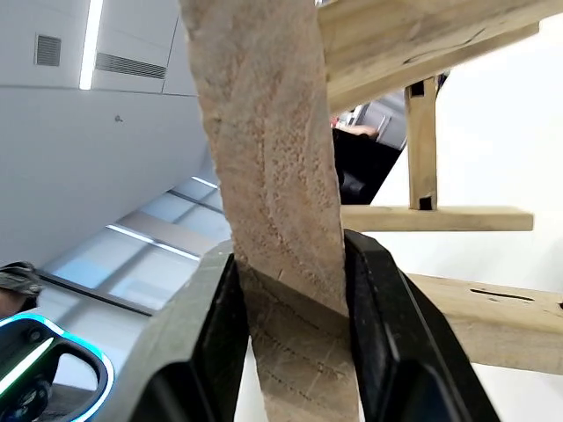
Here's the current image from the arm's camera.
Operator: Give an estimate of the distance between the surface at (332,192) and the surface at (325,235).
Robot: 1 cm.
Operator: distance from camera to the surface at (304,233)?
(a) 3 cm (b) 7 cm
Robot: b
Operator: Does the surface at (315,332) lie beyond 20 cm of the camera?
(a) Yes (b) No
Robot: b
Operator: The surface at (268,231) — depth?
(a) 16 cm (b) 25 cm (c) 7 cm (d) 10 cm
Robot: c
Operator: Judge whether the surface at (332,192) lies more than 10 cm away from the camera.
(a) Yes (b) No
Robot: b
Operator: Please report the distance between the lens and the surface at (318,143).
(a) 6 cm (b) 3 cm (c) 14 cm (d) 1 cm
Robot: a
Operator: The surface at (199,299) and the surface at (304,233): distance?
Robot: 3 cm.
